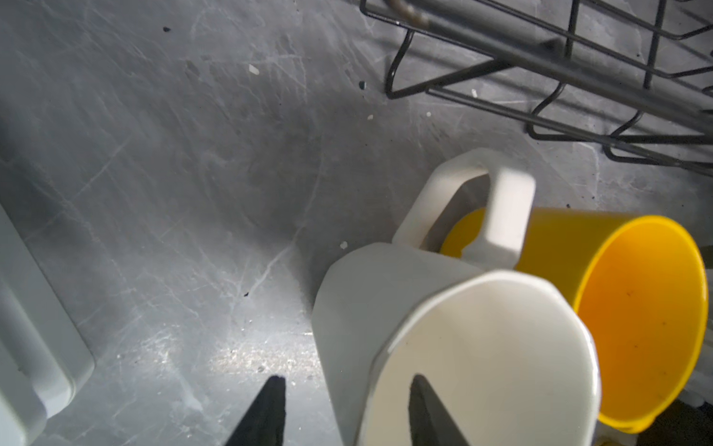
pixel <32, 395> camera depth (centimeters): 11.7
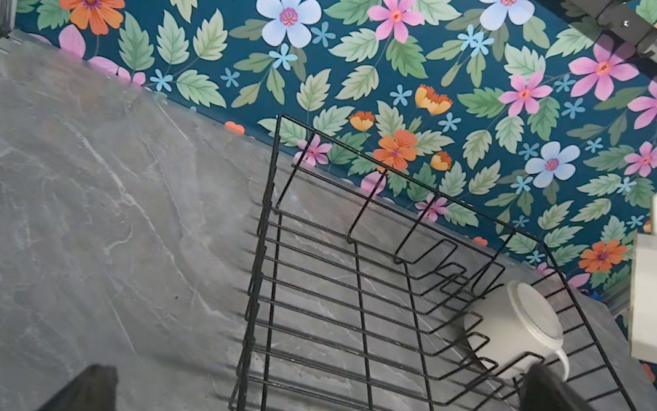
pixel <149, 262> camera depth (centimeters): 41.7
